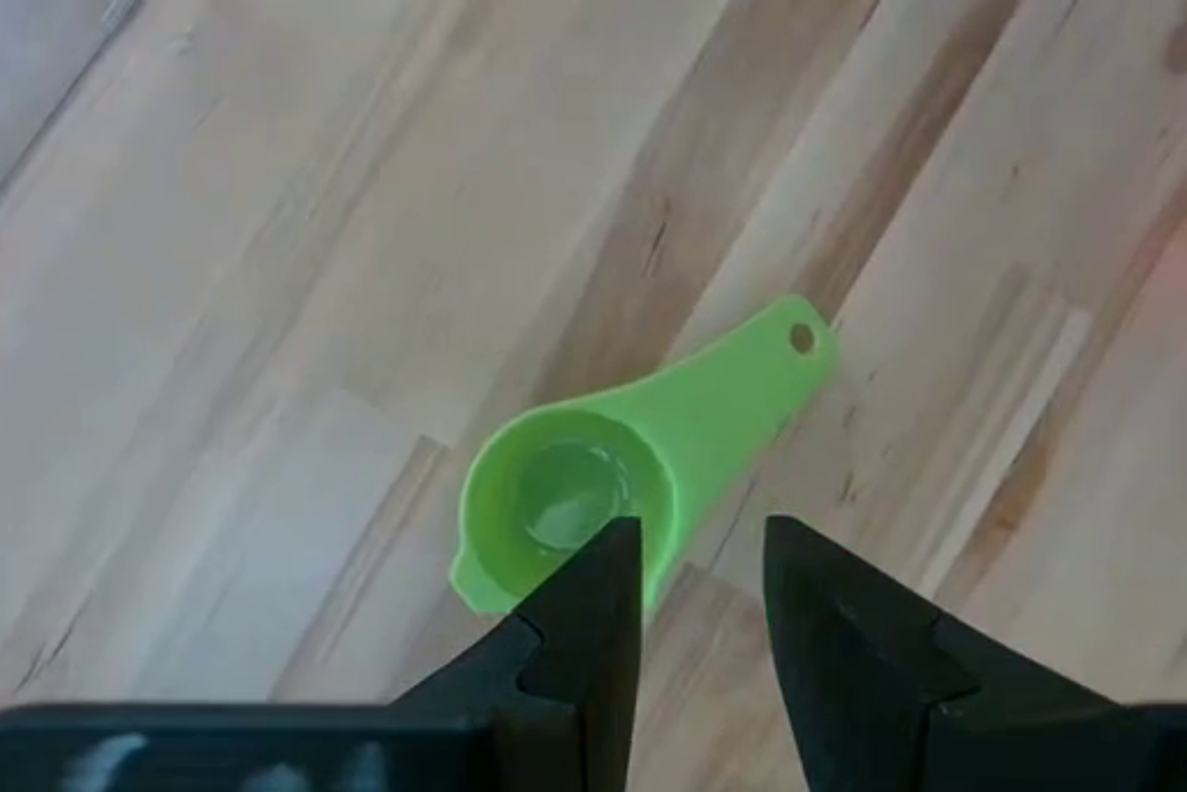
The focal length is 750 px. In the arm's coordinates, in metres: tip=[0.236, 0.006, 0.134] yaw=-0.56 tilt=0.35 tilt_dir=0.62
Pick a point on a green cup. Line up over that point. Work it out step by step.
Green cup: pixel (591, 482)
Where the gripper would land: (614, 471)
Offset right in the picture: about -0.007 m
Offset up in the picture: about -0.003 m
Picture right, in the arm's axes = (cos(yaw), sin(yaw)) = (cos(-0.56), sin(-0.56)) = (0.847, -0.531)
Picture up, in the arm's axes = (-sin(yaw), cos(yaw)) = (0.531, 0.847)
Move = offset right * picture right + offset up * picture up = -0.007 * (0.847, -0.531) + (-0.003) * (0.531, 0.847) = (-0.008, 0.001) m
Goal = tip + move = (0.236, 0.006) + (-0.008, 0.001) = (0.228, 0.007) m
Length of the move = sqrt((-0.008)^2 + 0.001^2) = 0.008 m
Lined up already (within 0.02 m)? 0.008 < 0.02, so yes
